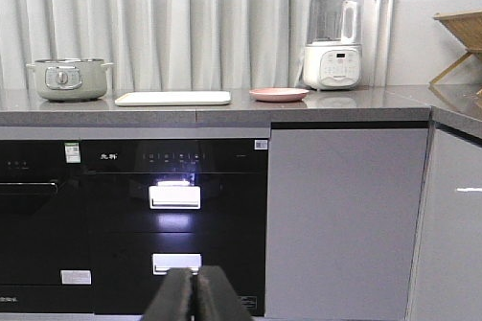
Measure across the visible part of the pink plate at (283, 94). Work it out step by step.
Physical span ≈ 18.0 cm
Endpoints: (250, 94), (307, 94)
Apparent span = 307 − 250 = 57 px
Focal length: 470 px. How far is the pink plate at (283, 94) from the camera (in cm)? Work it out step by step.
Distance from the camera = focal length × physical span ÷ apparent span = 470 × 18.0 ÷ 57 = 148.4 cm
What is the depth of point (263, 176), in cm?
147.0
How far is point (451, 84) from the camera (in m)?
1.90
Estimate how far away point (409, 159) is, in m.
1.42
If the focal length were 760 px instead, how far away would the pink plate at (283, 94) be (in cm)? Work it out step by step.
Distance from the camera = focal length × physical span ÷ apparent span = 760 × 18.0 ÷ 57 = 240.0 cm
